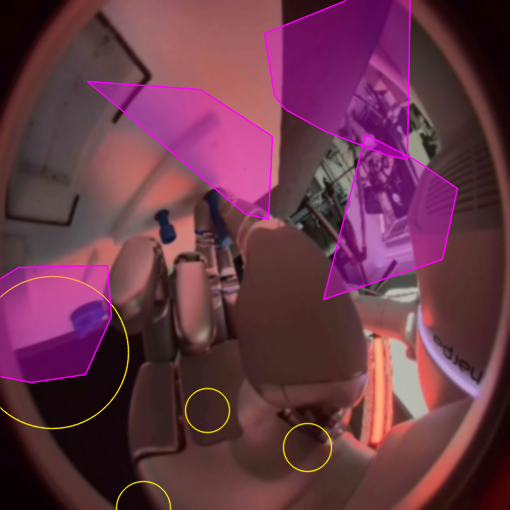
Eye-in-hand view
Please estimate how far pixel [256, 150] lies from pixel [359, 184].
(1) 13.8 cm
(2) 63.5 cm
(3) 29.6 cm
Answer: (2) 63.5 cm
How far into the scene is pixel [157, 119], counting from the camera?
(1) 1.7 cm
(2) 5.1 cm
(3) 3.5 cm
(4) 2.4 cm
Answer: (2) 5.1 cm
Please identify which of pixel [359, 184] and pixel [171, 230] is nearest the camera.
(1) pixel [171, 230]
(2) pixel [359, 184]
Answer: (1) pixel [171, 230]
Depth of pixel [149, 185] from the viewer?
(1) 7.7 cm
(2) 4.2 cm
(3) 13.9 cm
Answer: (1) 7.7 cm
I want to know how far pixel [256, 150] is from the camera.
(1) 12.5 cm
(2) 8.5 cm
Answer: (1) 12.5 cm
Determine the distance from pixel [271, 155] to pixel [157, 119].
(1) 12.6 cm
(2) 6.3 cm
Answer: (1) 12.6 cm
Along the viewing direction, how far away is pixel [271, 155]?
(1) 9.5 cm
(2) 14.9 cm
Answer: (2) 14.9 cm
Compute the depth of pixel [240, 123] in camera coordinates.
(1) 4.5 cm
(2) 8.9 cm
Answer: (2) 8.9 cm
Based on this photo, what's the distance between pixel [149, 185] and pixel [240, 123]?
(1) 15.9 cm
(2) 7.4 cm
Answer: (2) 7.4 cm
